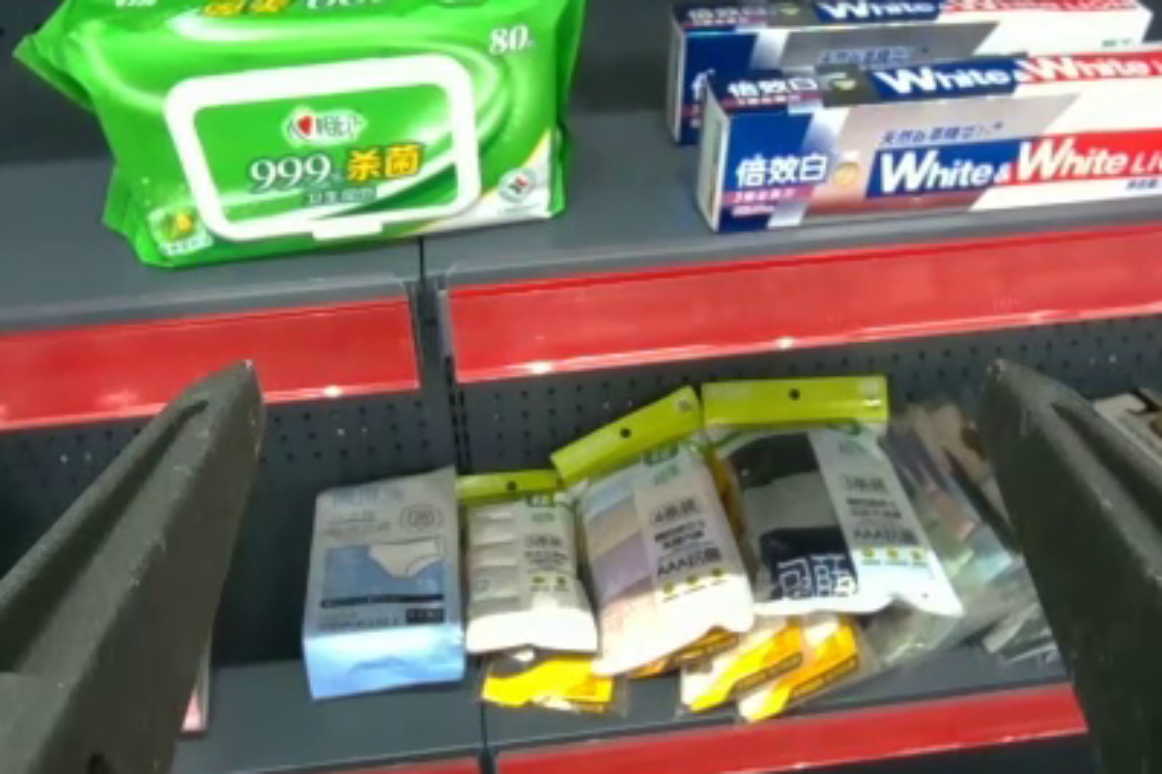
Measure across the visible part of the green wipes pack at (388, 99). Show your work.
True size ≈ 18.7 cm
Edges: (104, 129), (569, 81)
Apparent size = √((569 - 104)² + (129 - 81)²) = 467 px
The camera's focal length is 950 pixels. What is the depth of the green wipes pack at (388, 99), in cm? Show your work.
Depth = focal length · true size / apparent size = 950 · 18.7 / 467 = 38.0 cm
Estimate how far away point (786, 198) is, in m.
0.436
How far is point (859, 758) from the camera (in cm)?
85.0
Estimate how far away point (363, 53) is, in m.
0.364
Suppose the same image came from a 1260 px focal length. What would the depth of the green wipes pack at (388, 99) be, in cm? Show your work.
Depth = focal length · true size / apparent size = 1260 · 18.7 / 467 = 50.5 cm
